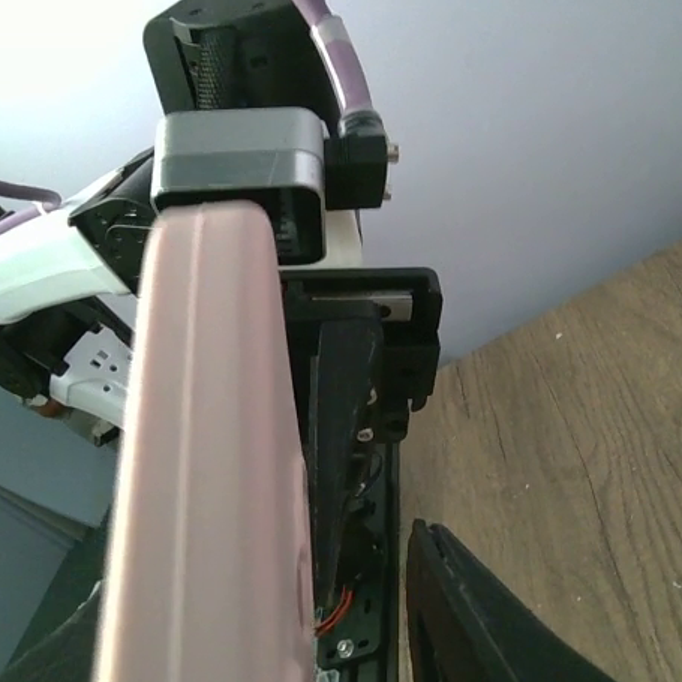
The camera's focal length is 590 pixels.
end-effector offset to the soft pink silicone phone case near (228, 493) = left: 1 centimetre; up: 3 centimetres; back: 3 centimetres
